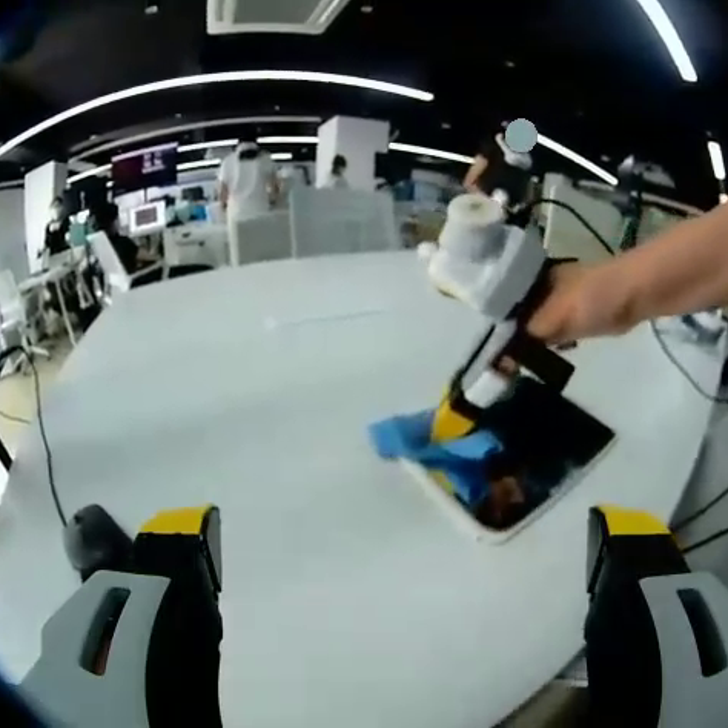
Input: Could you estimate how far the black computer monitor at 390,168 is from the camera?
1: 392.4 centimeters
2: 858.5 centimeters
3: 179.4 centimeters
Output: 1
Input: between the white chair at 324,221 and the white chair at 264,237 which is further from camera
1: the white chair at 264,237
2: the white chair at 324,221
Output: 1
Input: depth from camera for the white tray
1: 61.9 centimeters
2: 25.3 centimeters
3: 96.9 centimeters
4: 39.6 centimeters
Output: 2
